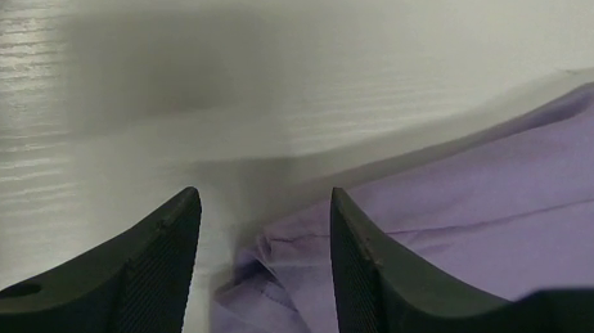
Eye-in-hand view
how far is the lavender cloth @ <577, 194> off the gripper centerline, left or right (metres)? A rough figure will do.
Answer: It comes to 0.15 metres to the right.
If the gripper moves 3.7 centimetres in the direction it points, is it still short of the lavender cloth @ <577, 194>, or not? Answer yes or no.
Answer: yes
